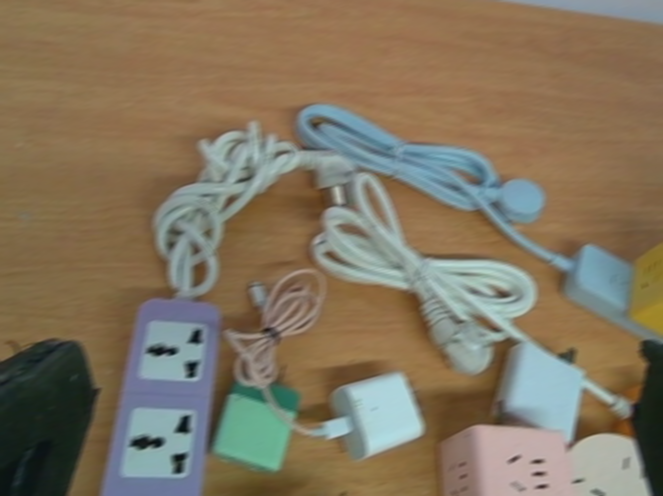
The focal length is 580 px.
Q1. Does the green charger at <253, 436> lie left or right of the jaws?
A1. left

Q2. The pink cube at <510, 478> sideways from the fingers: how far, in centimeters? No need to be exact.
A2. 8 cm to the right

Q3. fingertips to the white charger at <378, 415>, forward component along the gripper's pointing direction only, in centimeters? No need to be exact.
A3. 17 cm

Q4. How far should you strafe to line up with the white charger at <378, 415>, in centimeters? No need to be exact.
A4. 1 cm to the right

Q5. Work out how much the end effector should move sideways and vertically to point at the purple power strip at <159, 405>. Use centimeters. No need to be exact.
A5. 11 cm to the left; 18 cm down

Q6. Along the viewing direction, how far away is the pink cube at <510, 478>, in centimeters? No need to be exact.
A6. 31 cm

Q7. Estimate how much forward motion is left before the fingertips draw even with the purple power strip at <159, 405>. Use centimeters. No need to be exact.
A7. 15 cm

